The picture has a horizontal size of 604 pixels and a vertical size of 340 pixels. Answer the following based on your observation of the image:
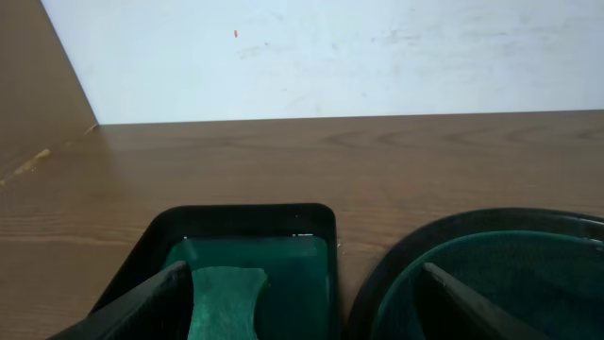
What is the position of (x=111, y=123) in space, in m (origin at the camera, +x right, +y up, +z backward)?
(-0.417, 0.103, -0.659)

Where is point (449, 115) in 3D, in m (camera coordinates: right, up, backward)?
(0.269, 0.102, -0.565)

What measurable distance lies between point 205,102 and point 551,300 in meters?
0.588

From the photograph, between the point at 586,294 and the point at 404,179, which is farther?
the point at 404,179

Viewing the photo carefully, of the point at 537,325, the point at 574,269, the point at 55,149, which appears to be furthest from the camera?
the point at 55,149

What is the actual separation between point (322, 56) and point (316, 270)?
382 millimetres

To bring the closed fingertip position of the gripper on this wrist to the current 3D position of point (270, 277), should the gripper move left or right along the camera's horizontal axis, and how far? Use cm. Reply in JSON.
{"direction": "left", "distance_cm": 3.1}

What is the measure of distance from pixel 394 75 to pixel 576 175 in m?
0.299

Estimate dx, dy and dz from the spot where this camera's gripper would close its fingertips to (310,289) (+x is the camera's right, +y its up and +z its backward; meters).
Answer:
(0.007, -0.073, -0.180)

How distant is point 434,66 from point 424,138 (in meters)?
0.134

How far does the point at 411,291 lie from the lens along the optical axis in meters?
0.264

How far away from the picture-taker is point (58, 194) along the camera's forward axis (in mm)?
449

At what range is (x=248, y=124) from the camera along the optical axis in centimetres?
60.7

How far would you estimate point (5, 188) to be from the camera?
18.73 inches

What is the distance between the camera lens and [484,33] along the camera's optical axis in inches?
19.43

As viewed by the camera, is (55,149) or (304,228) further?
(55,149)

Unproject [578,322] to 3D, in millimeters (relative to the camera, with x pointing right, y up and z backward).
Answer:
(208, -115, -231)

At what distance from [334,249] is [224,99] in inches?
16.63

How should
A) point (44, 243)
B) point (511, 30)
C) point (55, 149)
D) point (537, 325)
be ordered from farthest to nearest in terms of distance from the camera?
point (55, 149)
point (511, 30)
point (44, 243)
point (537, 325)

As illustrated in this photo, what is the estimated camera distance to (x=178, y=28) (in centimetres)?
53.5

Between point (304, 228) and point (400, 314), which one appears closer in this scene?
point (400, 314)

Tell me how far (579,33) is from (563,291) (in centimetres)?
45.5

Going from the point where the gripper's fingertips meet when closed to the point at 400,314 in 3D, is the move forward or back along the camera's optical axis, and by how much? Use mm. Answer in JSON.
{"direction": "forward", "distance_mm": 151}

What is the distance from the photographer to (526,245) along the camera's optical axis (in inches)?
11.62

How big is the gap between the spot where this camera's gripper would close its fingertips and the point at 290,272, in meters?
0.207

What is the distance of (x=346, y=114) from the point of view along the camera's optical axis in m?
0.591

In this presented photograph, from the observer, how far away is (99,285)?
300 mm
